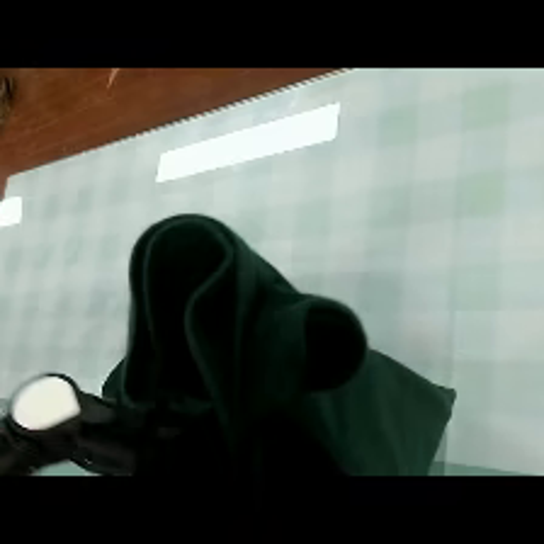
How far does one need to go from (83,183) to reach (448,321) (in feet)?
1.851

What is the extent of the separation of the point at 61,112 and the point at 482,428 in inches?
87.68

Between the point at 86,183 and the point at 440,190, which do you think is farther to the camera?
the point at 86,183

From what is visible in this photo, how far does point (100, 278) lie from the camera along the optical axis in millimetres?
721

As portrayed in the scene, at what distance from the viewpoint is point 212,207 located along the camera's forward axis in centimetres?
62.6

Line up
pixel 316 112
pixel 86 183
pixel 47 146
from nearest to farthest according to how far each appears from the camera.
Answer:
1. pixel 316 112
2. pixel 86 183
3. pixel 47 146

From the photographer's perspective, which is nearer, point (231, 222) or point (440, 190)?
point (440, 190)

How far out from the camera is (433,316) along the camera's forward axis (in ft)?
1.458

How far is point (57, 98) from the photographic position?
2.310 meters

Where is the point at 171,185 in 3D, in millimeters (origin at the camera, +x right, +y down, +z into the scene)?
(-79, -144, 683)

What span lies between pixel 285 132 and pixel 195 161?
12.8 cm

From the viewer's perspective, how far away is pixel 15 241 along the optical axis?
0.878 metres

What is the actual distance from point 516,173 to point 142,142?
0.474m

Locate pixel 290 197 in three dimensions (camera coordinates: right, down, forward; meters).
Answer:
(0.055, -0.106, 0.559)

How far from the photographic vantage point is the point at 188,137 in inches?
27.05

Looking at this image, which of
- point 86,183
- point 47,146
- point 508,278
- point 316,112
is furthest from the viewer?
point 47,146

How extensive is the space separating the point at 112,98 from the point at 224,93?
0.570 m

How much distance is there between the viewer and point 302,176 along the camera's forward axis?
0.558 meters

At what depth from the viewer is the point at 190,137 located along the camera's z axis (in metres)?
0.685

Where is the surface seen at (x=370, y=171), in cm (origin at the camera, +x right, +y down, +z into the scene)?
(12.4, -12.1, 51.2)

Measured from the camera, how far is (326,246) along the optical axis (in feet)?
1.701

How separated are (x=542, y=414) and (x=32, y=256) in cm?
70.2
